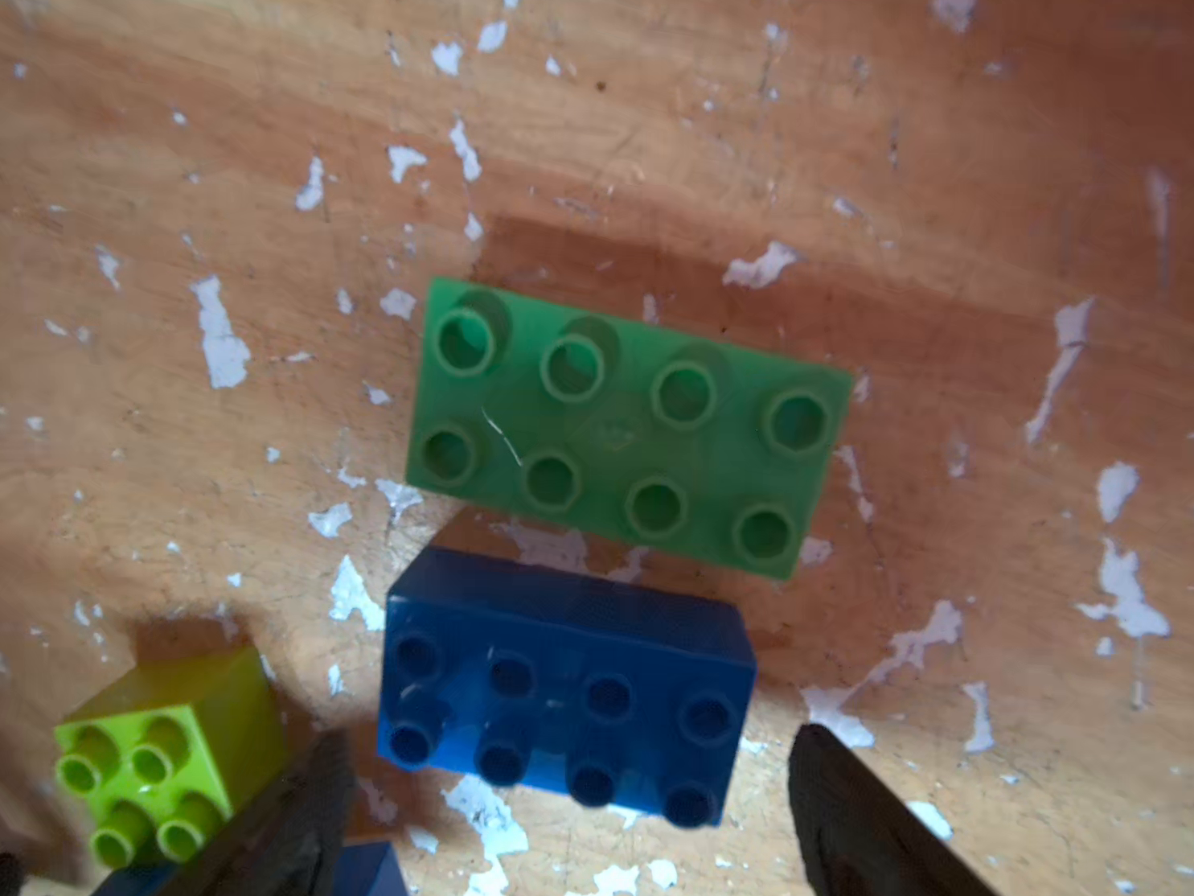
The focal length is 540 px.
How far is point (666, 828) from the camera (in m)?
0.120
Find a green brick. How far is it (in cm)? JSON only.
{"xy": [619, 429], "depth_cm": 8.1}
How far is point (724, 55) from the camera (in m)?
0.088
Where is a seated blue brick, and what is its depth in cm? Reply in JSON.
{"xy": [555, 680], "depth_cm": 9.1}
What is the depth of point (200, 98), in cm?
9.9
